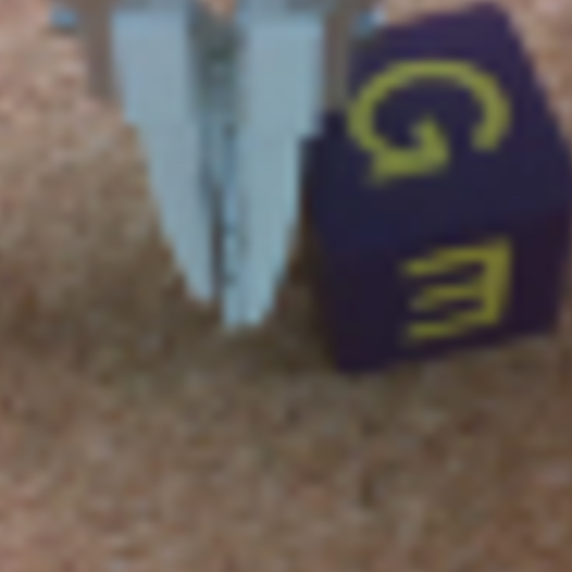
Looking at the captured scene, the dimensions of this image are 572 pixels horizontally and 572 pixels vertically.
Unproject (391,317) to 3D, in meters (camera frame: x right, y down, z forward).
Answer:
(0.014, 0.004, 0.173)

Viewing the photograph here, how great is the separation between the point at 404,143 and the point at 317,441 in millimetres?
49

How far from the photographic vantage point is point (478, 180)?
0.16m

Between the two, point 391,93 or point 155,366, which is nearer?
point 391,93

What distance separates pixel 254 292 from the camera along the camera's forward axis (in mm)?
237

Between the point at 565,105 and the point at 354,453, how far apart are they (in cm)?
7.0

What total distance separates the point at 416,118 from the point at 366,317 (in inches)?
1.09

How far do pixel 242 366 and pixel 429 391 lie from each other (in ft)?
0.09

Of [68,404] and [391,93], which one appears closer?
[391,93]

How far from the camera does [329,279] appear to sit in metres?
0.16

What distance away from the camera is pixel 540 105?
16.0cm

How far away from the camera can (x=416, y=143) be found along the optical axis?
0.16 metres

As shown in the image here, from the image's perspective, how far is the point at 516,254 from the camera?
0.16 meters

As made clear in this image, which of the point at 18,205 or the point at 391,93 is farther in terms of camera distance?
the point at 18,205

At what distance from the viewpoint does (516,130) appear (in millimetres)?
159

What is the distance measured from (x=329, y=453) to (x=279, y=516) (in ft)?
0.04

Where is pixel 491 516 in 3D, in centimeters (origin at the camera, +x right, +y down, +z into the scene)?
(2.8, 3.1, 17.9)

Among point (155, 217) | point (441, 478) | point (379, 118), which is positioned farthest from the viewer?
point (155, 217)

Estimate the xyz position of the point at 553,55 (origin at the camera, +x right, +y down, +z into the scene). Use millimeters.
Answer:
(45, -39, 219)

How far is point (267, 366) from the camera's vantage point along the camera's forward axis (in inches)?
7.58

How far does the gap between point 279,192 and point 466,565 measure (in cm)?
7.4

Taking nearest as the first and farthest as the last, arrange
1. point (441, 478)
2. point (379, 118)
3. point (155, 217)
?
point (379, 118) → point (441, 478) → point (155, 217)

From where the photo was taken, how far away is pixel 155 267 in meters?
0.20
